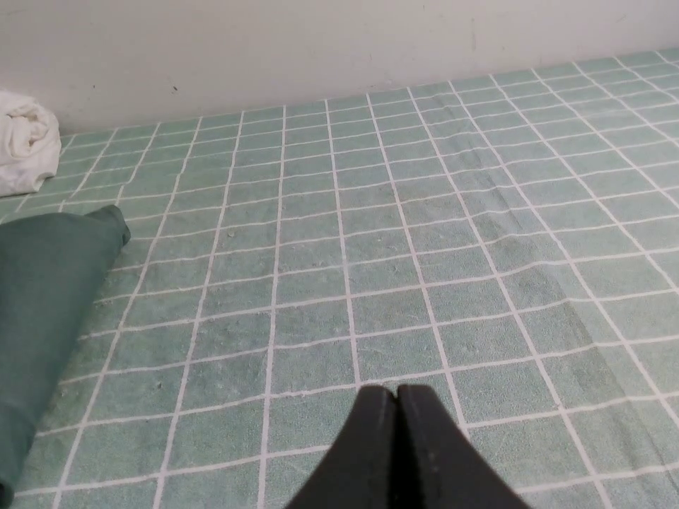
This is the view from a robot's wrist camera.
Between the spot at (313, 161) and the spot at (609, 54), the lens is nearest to the spot at (313, 161).
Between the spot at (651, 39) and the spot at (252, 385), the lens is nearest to the spot at (252, 385).
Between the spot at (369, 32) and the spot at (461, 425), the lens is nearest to the spot at (461, 425).
